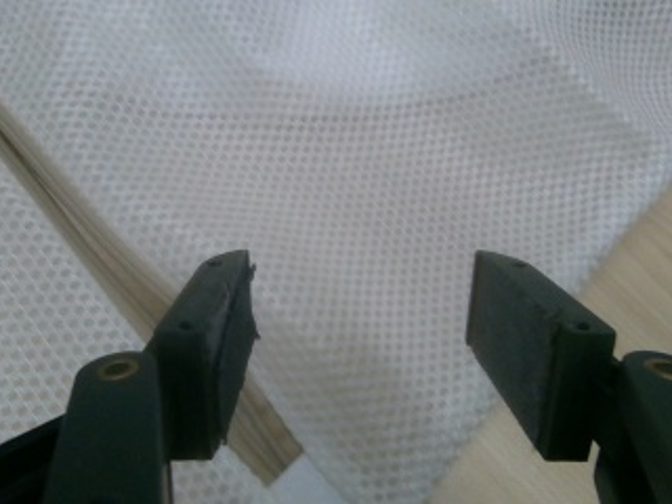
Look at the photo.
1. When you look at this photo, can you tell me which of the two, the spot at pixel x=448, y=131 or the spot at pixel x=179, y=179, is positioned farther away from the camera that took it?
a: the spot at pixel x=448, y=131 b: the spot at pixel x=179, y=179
a
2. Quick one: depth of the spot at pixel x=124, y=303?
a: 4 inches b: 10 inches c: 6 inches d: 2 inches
c
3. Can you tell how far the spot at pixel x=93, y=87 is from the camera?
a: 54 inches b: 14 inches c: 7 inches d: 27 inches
c
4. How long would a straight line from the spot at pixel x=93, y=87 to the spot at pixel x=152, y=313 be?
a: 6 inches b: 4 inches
b
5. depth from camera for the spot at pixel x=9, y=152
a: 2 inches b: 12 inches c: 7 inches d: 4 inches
c
